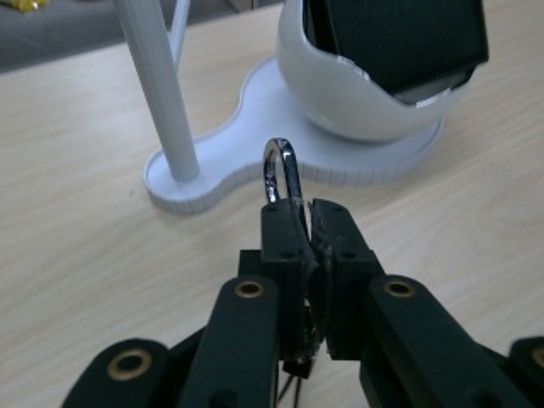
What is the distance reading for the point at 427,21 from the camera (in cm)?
22.1

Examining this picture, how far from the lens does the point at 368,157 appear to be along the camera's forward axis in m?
0.262

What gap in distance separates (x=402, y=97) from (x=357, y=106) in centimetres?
4.3

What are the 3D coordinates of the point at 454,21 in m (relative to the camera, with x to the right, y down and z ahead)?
(0.111, -0.112, 0.224)

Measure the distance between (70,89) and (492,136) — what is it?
36.5 cm

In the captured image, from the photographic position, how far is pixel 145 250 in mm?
236

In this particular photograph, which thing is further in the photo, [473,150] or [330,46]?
[473,150]

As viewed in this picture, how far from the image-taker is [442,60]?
23.0cm

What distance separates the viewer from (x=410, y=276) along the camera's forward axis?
22.5cm

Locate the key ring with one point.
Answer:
(281, 170)

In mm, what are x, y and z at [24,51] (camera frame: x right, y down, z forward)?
(-1089, -670, 1610)

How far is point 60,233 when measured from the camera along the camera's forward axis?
24.4cm

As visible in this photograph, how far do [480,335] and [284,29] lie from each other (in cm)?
21.5

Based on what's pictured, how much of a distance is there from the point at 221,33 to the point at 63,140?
195 millimetres

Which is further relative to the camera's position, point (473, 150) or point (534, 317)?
point (473, 150)

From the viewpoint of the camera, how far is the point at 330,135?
274 mm

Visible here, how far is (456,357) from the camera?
0.177ft

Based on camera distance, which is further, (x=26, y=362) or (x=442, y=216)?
(x=442, y=216)
